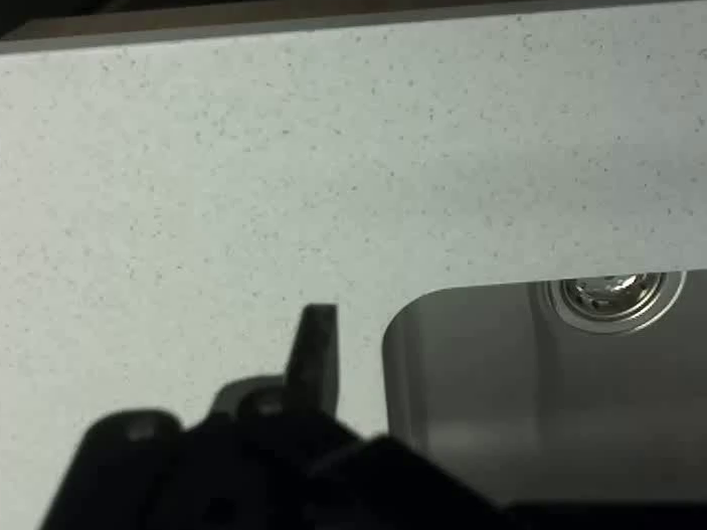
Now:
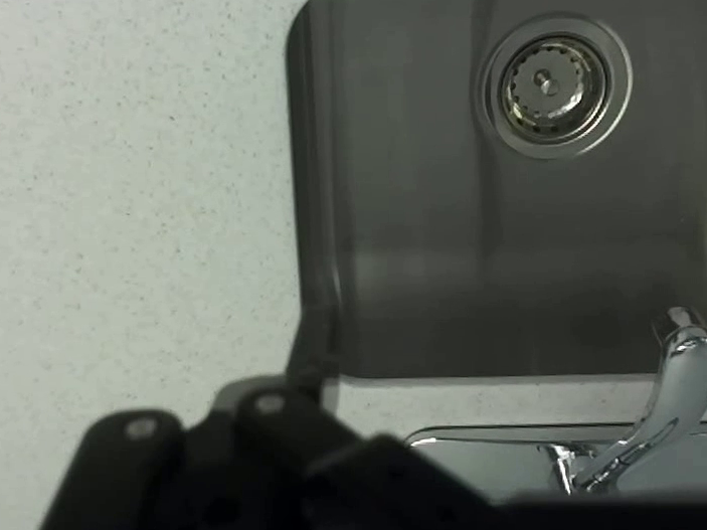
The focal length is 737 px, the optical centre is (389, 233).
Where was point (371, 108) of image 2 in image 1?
[440, 305]
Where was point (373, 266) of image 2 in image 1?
[444, 435]
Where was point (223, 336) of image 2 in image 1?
out of view
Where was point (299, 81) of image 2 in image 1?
[390, 356]
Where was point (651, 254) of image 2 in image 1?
out of view
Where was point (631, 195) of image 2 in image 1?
[686, 360]
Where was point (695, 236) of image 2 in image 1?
out of view
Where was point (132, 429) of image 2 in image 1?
on the gripper
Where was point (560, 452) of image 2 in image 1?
out of view
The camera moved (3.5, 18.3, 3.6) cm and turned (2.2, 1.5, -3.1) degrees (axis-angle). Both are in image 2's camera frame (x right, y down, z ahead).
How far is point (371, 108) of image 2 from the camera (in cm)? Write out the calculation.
In image 1: (440, 305)
Lens distortion: small
Without the rotation = (440, 305) rotated by (-2.2, -1.5, 3.1) degrees = (416, 336)
Shift in y = 336 - 108 = 228 px
Pixels from centre = 336 - 233 = 103 px
Depth = (focal length * move down - pixels from centre * move ahead) / shift = (737 * 18.3 - 103 * 3.6) / 228 = (13487.1 - 370.8) / 228 = 13116.3 / 228 = 57.5 cm
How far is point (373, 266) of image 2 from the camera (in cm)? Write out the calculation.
In image 1: (444, 435)
Lens distortion: small
Without the rotation = (444, 435) rotated by (-2.2, -1.5, 3.1) degrees = (413, 468)
Shift in y = 468 - 266 = 202 px
Pixels from centre = 468 - 233 = 235 px
Depth = (focal length * move down - pixels from centre * move ahead) / shift = (737 * 18.3 - 235 * 3.6) / 202 = (13487.1 - 846) / 202 = 12641.1 / 202 = 62.6 cm
